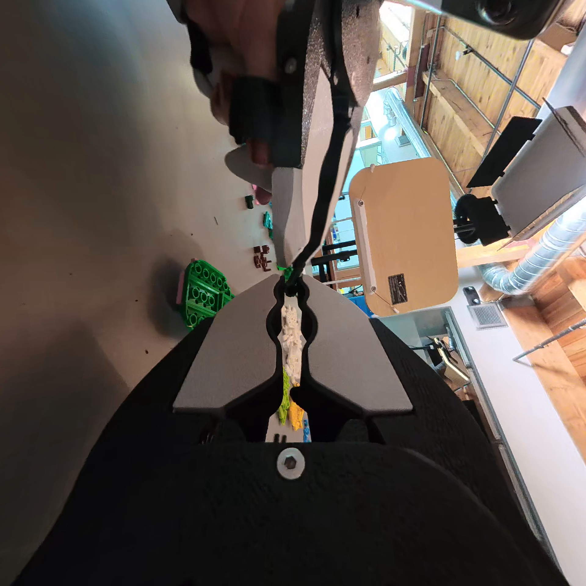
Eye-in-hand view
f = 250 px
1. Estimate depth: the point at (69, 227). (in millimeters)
97 millimeters
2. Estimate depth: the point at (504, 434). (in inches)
118.5 inches
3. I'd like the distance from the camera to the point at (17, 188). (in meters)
0.083 meters
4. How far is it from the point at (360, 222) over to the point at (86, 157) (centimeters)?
49.7 centimeters
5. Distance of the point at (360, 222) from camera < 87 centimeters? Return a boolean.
true
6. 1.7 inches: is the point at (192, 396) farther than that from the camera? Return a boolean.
true
